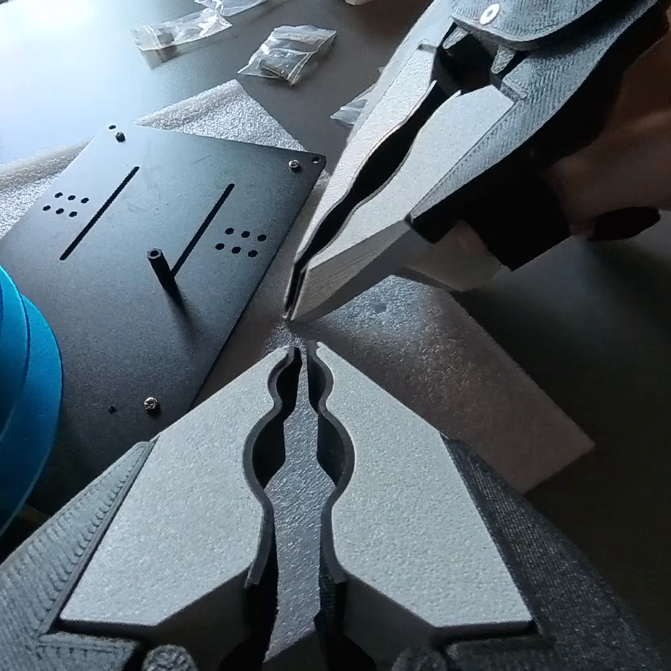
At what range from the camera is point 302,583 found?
14.3cm

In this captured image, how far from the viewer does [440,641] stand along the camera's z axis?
59mm

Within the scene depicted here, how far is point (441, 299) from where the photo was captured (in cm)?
21.1

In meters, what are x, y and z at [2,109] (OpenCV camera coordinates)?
(-0.210, -0.138, 0.316)

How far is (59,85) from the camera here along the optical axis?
33.0 centimetres

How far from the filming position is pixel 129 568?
6.6 cm

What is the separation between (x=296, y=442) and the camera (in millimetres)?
171

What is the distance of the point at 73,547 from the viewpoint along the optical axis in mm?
69

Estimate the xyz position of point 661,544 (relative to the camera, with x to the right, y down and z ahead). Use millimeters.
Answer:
(100, 66, 152)

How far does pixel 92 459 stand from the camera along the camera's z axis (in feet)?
0.531

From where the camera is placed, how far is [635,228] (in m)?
0.218
